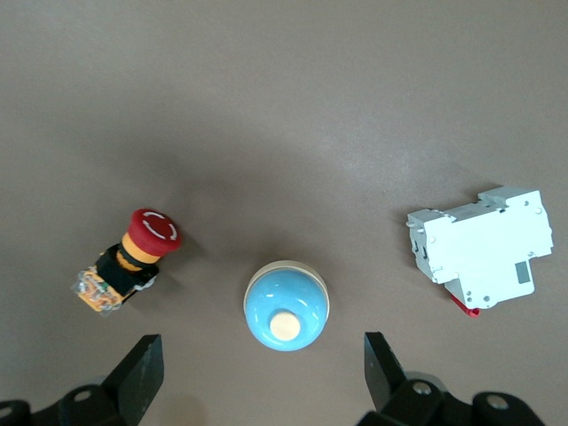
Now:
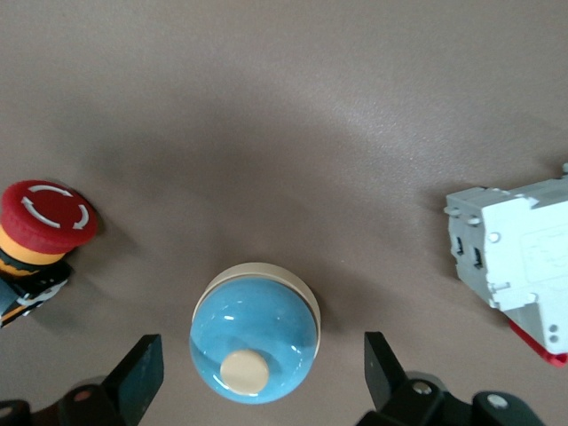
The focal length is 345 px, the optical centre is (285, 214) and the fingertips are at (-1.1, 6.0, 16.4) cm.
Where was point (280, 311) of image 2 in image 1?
[303, 290]
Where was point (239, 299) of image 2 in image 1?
[276, 283]
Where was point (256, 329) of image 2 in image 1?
[289, 300]
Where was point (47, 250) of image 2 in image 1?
[155, 253]
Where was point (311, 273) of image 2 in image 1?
[321, 266]
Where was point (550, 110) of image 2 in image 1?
[469, 161]
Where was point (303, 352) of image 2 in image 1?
[320, 314]
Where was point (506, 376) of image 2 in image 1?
[443, 326]
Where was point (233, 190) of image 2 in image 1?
[270, 213]
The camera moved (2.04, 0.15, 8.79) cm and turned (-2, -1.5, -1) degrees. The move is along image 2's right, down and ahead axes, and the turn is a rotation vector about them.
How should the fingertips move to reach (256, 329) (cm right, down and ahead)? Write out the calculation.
In image 1: (289, 300)
Lens distortion: small
Corrected for the turn = (289, 300) rotated by (2, 1.5, 1) degrees = (297, 287)
Parallax in y = 287 − 329 = -42 px
Pixels from centre = 287 − 214 = 73 px
Depth = (focal length × move down − pixels from centre × move ahead) / parallax = (345 × 0.15 − 73 × 8.79) / (-42) = (51.75 − 641.67) / (-42) = -589.92 / (-42) = 14.0 cm
Right of the camera = (x − centre x) × depth / focal length = (256 − 285) × 14.0 / 345 = -1.2 cm
Down from the camera = (y − centre y) × depth / focal length = (329 − 214) × 14.0 / 345 = 4.7 cm
Offset = (right, down, depth) − fingertips = (-1.2, 4.7, 14.0) − (-1.1, 6.0, 16.4) = (-0.1, -1.3, -2.4) cm
Between the fingers? maybe
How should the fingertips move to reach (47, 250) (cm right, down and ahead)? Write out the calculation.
In image 1: (155, 253)
Lens distortion: small
Corrected for the turn = (155, 253) rotated by (2, 1.5, 1) degrees = (165, 238)
Parallax in x = 165 − 47 = 118 px
Pixels from centre = 165 − 285 = -120 px
Depth = (focal length × move right − pixels from centre × move ahead) / parallax = (345 × 2.04 − (-120) × 8.79) / 118 = (703.8 − (-1054.8)) / 118 = 1758.6 / 118 = 14.9 cm
Right of the camera ≈ -10.5 cm
Down from the camera ≈ 1.6 cm
Offset = (right, down, depth) − fingertips = (-10.5, 1.6, 14.9) − (-1.1, 6.0, 16.4) = (-9.4, -4.4, -1.5) cm
Between the fingers? no
